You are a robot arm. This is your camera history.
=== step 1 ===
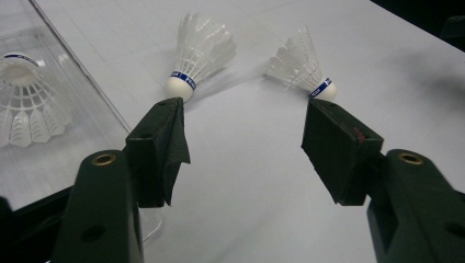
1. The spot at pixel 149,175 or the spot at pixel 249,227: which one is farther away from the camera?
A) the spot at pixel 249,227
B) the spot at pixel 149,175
A
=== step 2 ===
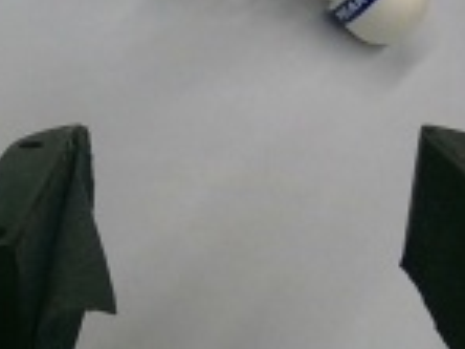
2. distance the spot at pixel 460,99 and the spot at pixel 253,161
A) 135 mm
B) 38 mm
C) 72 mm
C
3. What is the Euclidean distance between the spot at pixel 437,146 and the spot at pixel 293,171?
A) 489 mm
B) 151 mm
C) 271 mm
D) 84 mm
D
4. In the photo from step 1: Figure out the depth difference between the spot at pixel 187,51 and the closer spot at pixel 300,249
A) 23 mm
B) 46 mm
B
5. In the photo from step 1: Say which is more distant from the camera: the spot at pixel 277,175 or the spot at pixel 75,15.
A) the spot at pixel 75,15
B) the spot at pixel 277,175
A
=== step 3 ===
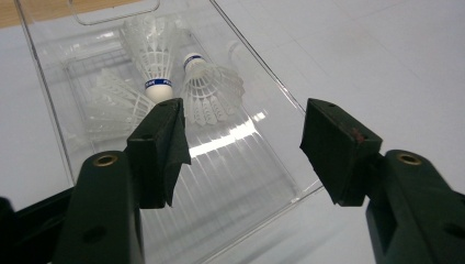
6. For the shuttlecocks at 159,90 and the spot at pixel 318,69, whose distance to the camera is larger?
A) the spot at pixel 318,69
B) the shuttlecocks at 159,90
A
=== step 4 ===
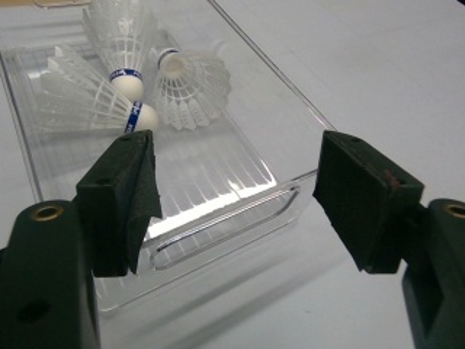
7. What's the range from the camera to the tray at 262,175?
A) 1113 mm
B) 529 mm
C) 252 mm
C
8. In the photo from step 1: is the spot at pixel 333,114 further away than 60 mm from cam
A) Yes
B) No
A
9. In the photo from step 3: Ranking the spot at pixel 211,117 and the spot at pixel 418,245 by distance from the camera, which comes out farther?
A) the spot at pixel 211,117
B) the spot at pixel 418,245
A
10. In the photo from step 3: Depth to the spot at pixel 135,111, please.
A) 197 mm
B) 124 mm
A
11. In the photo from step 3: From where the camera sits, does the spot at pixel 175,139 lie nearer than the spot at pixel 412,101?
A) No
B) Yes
B
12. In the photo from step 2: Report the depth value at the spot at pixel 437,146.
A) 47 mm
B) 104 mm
B
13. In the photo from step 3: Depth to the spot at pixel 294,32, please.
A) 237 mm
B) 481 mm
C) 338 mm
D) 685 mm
C
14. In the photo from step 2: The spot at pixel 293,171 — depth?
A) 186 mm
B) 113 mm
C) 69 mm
A
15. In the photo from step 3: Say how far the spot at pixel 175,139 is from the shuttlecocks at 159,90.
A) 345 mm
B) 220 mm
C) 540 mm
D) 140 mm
D
